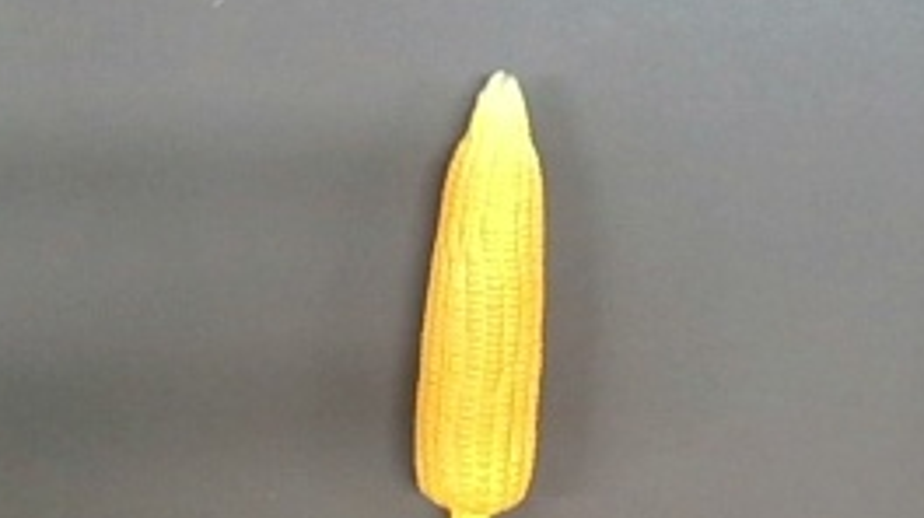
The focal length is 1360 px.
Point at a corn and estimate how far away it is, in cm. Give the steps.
Pixel: (477, 334)
Opposite edges: (425, 319), (540, 327)
Size in pixels = √((540 − 425)² + (327 − 319)²) = 115 px
Real size ≈ 4.6 cm
Depth = focal length × real size / size in pixels = 1360 × 4.6 / 115 = 54.4 cm
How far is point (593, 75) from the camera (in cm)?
56.3
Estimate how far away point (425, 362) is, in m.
0.559
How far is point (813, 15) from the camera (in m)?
0.559
